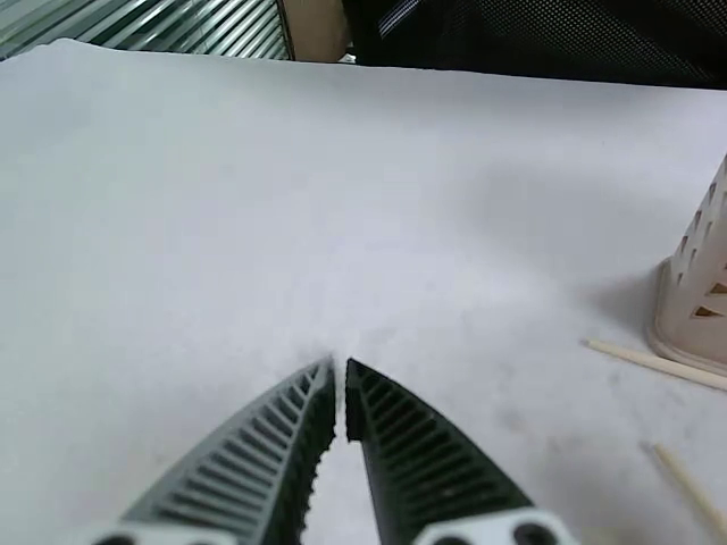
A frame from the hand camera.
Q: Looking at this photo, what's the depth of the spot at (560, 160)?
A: 33.5 cm
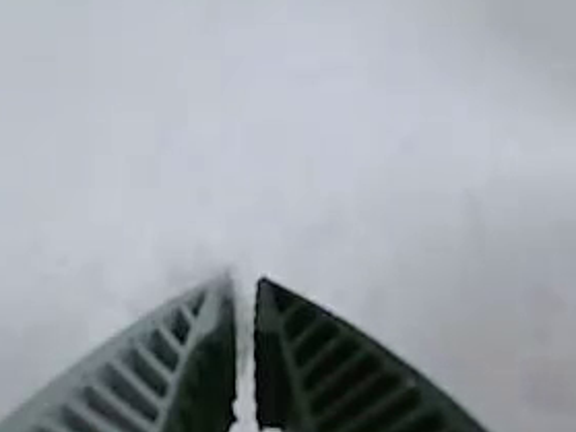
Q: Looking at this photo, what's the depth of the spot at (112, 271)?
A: 25.7 cm
